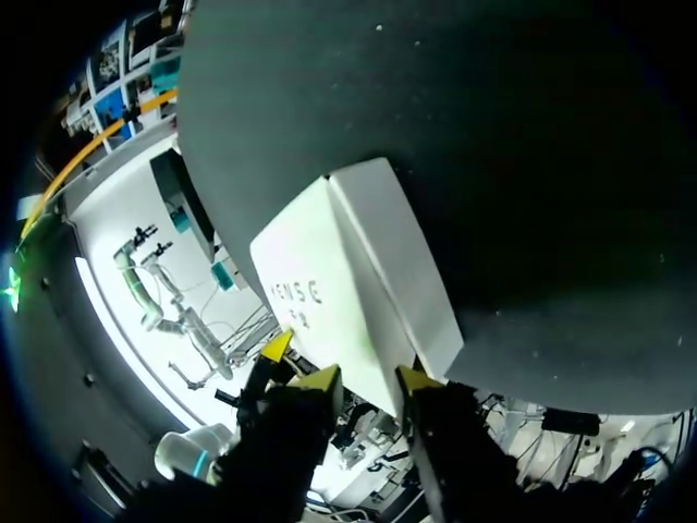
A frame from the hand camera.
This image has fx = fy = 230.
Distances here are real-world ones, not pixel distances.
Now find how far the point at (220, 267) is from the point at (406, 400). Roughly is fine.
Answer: Straight line: 286 cm.
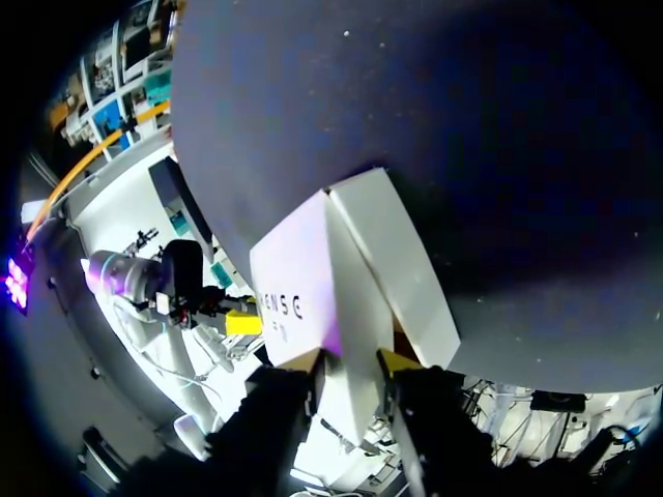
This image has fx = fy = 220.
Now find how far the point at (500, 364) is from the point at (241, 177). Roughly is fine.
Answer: Straight line: 34 cm.
